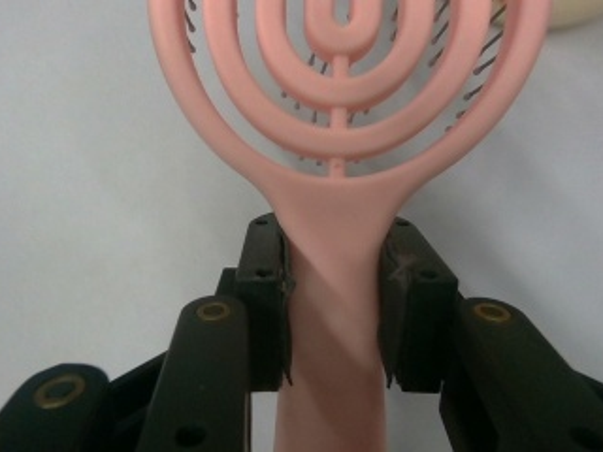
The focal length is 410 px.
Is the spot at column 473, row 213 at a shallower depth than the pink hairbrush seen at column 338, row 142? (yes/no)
No.

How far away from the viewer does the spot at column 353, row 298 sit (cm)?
9

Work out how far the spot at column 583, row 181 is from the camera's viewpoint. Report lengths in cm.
16

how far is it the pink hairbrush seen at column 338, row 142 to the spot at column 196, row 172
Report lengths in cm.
9

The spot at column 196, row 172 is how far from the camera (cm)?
16

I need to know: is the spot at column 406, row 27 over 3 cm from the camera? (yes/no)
Yes.

